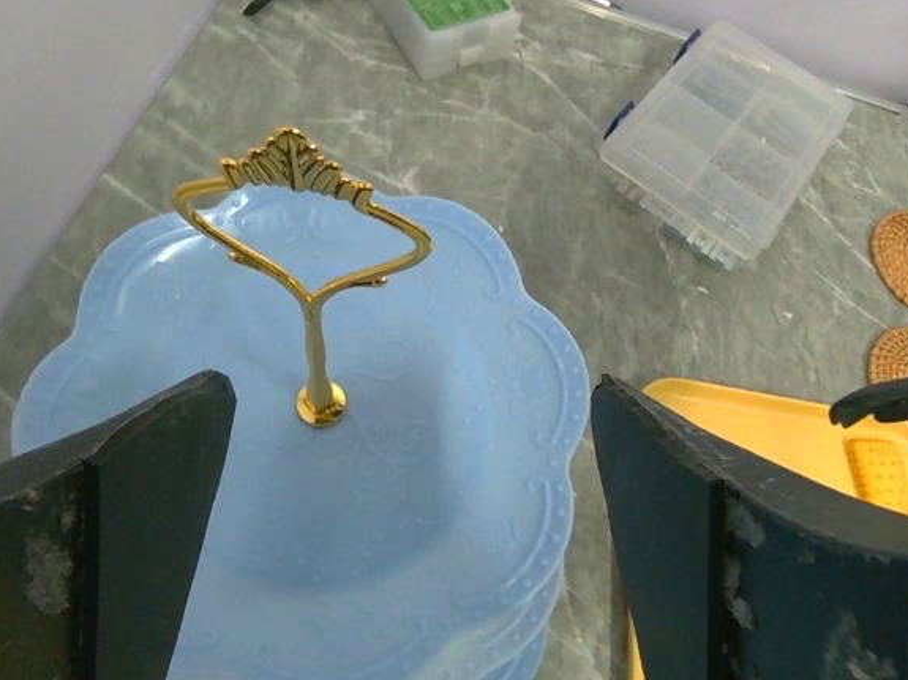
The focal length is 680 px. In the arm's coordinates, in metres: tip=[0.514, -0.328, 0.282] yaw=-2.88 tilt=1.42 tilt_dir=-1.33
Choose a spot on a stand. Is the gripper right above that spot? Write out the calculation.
Stand: pixel (147, 302)
Going straight down, the gripper lands at: (391, 462)
Error right in the picture ≈ -0.076 m
Error up in the picture ≈ 0.044 m
Picture right, in the arm's axes = (cos(yaw), sin(yaw)) = (cos(-2.88), sin(-2.88)) = (-0.966, -0.259)
Picture up, in the arm's axes = (-sin(yaw), cos(yaw)) = (0.259, -0.966)
Move = error right * picture right + error up * picture up = -0.076 * (-0.966, -0.259) + 0.044 * (0.259, -0.966) = (0.085, -0.023) m
Goal = tip + move = (0.514, -0.328) + (0.085, -0.023) = (0.599, -0.351) m
Distance to move = sqrt(0.085^2 + (-0.023)^2) = 0.088 m
Lined up (within 0.02 m)? 0.088 >= 0.02, so no
